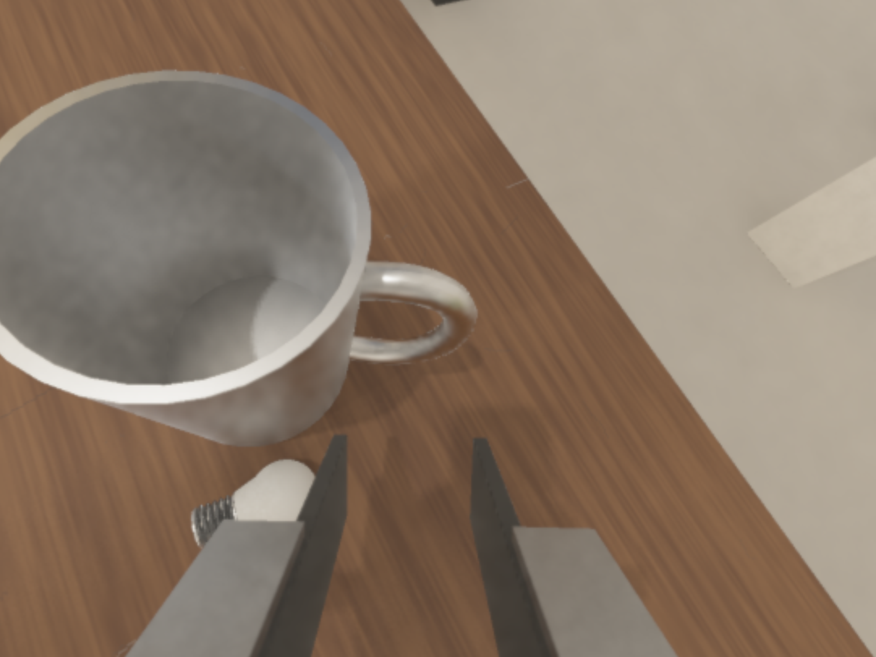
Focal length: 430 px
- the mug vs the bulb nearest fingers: The bulb
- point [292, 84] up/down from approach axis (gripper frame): 152 millimetres up
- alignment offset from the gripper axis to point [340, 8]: 45 millimetres to the left / 210 millimetres up
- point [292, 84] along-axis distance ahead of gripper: 144 millimetres
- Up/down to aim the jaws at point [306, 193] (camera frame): Up
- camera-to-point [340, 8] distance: 269 millimetres
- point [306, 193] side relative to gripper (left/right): Left
